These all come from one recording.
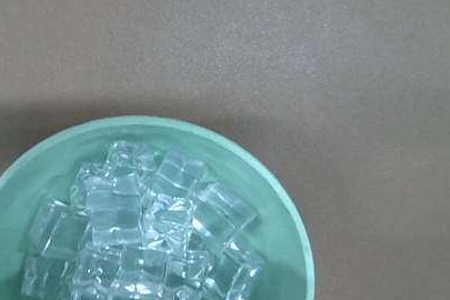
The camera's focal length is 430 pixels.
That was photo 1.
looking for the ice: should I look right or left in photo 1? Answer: Left
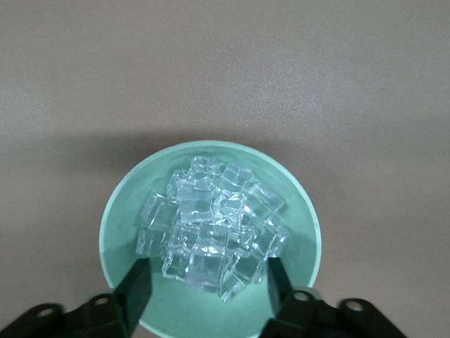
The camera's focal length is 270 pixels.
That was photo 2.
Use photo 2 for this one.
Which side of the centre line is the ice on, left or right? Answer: Left
